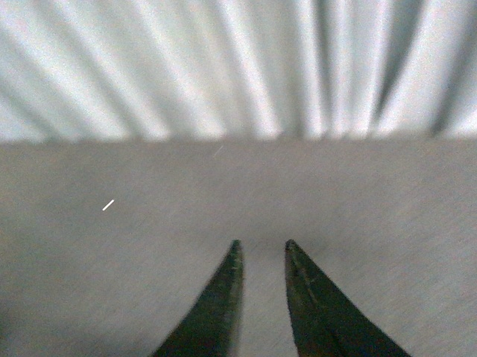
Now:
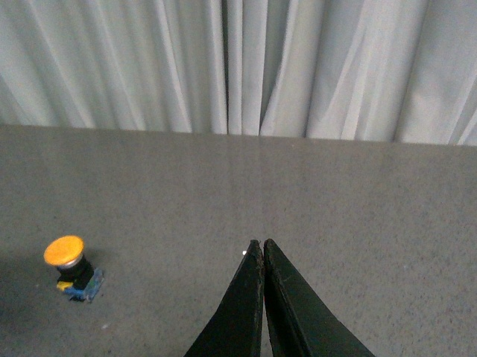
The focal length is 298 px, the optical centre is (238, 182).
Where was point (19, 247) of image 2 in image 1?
[121, 338]
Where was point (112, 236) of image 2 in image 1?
hidden
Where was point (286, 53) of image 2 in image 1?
[428, 27]
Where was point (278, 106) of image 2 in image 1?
[403, 99]
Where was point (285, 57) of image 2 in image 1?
[424, 34]
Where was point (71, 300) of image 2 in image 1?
out of view
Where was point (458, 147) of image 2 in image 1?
out of view
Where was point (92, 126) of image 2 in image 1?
[164, 133]
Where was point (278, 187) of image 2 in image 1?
[418, 243]
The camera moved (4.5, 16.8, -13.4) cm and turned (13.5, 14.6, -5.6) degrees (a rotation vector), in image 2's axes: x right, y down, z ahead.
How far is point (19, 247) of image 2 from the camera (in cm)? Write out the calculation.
Same point in image 1: (121, 338)
Lens distortion: small
Corrected for the turn = (121, 338) rotated by (-13.5, -14.6, 5.6) degrees = (-41, 462)
Parallax in y = 462 − 247 = 215 px
Pixels from centre = 462 − 182 = 280 px
Depth = (focal length × move down − pixels from centre × move ahead) ÷ parallax = (298 × 16.8 − 280 × (-13.4)) ÷ 215 = (5006.4 − (-3752)) ÷ 215 = 8758.4 ÷ 215 = 40.7 cm
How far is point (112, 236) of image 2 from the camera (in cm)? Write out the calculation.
Same point in image 1: hidden, so can't triangulate
Depth ≈ 41.5 cm
